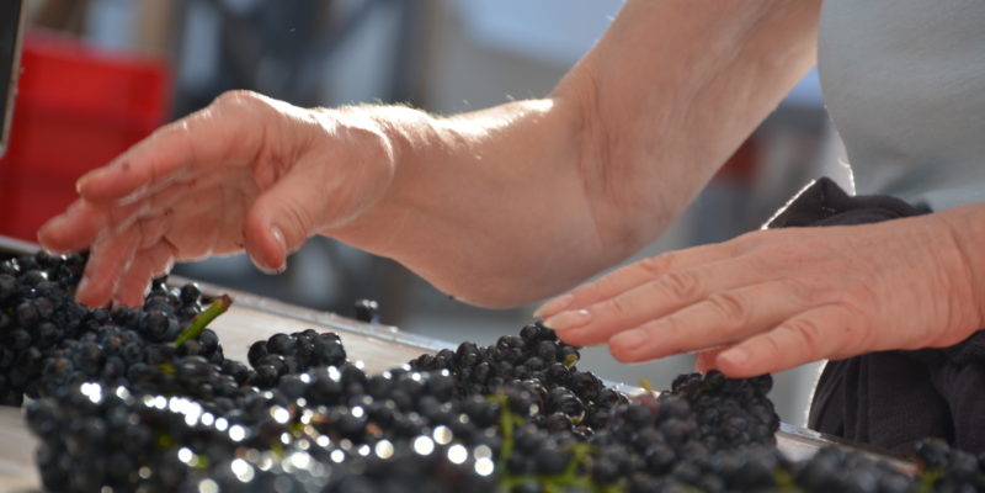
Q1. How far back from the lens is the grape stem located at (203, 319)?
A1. 31.8in

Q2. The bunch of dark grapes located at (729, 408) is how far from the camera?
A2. 31.6in

